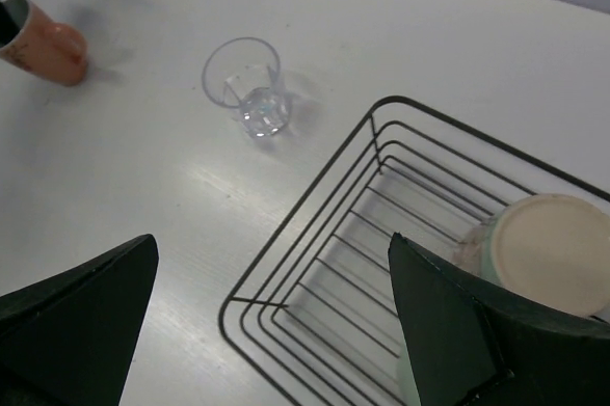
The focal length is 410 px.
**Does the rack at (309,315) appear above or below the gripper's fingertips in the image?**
below

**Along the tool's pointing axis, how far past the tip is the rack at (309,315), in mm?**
approx. 92 mm

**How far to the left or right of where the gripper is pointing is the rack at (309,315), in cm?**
right 2.9 cm

